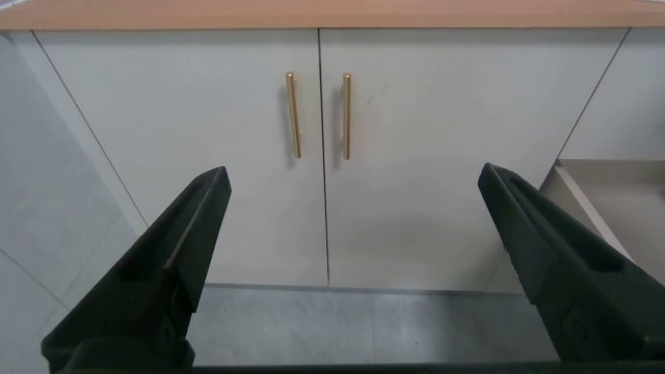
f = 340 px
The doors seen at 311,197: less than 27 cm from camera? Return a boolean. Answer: False
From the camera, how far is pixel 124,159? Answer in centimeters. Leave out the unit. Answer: 61
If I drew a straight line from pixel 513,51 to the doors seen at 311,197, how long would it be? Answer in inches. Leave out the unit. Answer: 16
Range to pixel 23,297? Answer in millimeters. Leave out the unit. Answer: 516
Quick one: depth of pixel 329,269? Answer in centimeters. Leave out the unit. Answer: 83
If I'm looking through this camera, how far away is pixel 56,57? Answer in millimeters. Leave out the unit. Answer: 490
